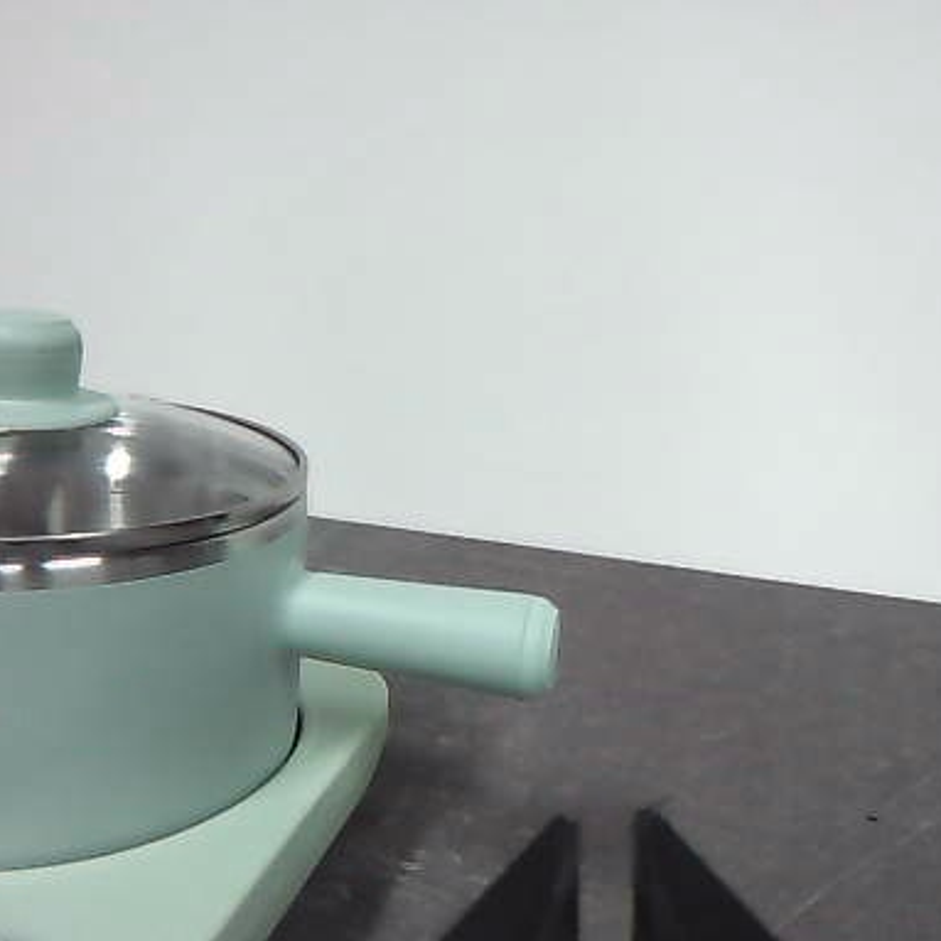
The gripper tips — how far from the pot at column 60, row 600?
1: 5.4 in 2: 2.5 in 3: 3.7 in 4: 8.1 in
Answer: 4
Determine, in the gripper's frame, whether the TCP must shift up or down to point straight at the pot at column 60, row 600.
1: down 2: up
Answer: 1
